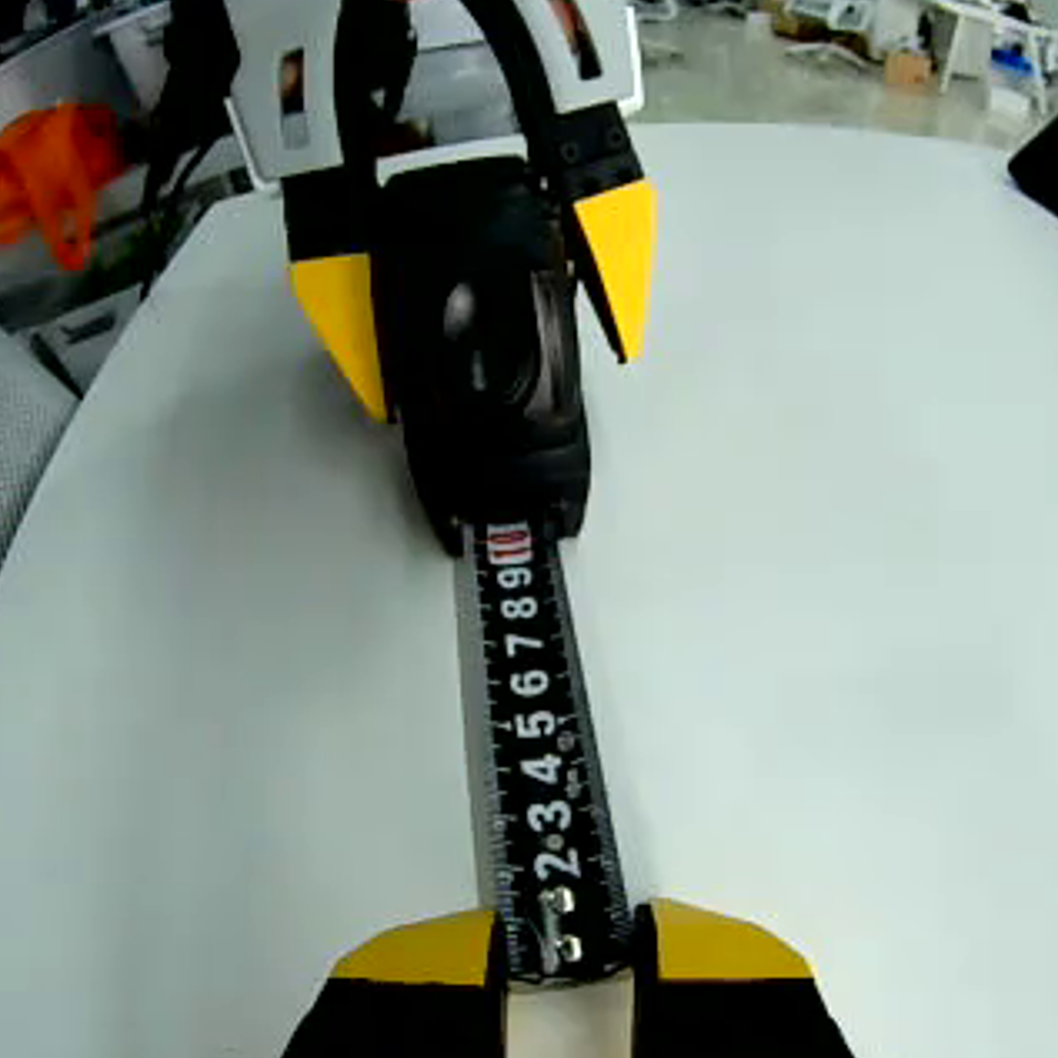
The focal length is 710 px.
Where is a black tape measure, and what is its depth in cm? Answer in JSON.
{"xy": [552, 842], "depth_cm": 12.5}
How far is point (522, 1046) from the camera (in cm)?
11.2
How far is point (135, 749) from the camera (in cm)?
15.5
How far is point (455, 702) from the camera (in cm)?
16.2
